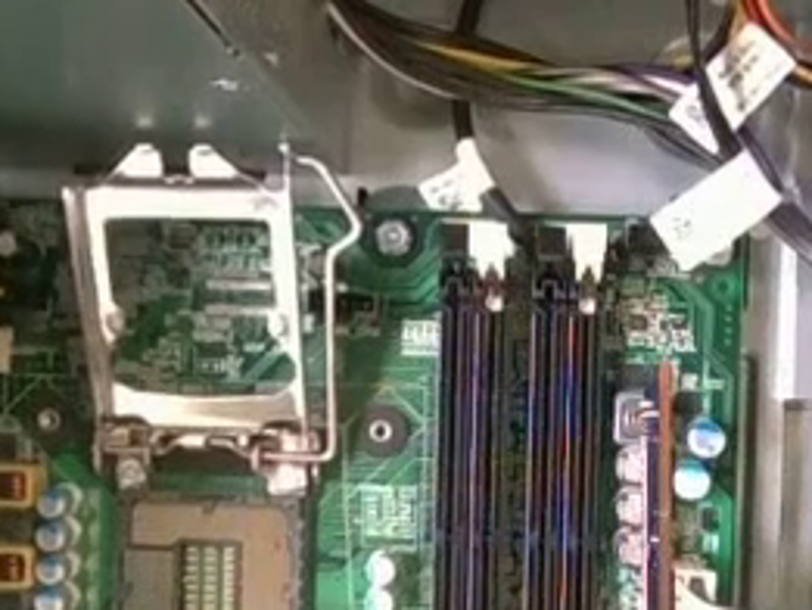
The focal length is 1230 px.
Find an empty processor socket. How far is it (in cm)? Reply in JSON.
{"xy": [210, 558], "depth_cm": 27.7}
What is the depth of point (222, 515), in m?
0.276
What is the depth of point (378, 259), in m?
0.276
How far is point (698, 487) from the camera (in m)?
0.271
